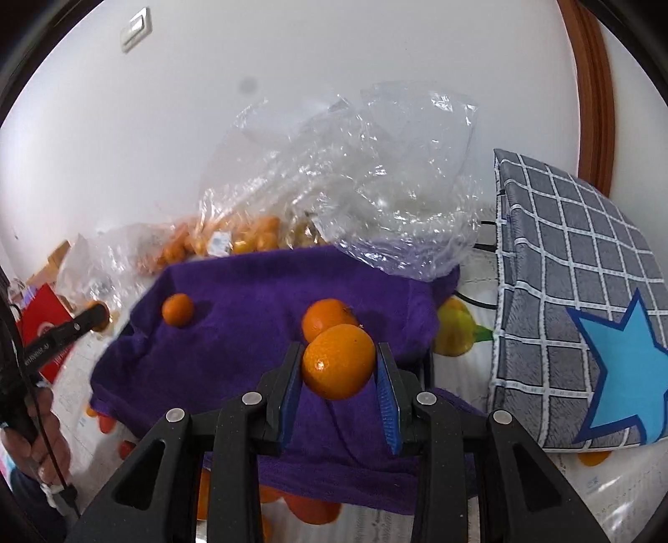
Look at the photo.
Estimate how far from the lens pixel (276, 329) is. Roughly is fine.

Its depth is about 23 centimeters.

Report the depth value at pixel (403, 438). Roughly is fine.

Close to 6 centimeters.

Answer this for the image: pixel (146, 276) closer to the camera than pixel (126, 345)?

no

